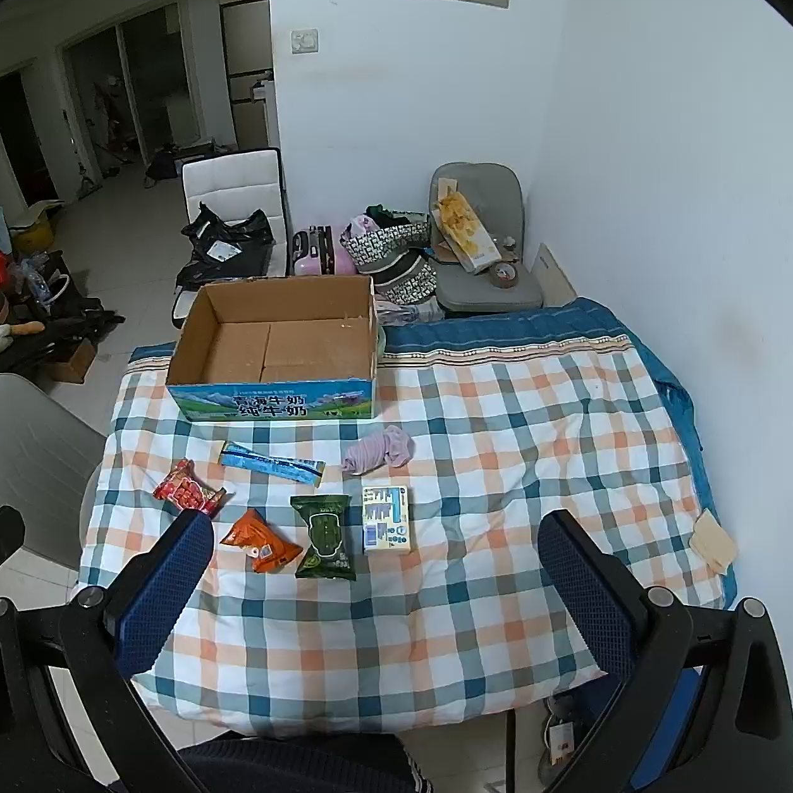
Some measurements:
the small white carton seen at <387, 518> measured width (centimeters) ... 6
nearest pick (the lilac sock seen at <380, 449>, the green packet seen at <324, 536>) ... green packet
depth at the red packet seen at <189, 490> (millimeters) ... 533
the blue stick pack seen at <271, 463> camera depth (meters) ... 0.58
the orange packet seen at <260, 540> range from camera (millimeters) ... 485
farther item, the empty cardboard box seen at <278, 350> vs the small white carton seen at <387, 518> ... empty cardboard box
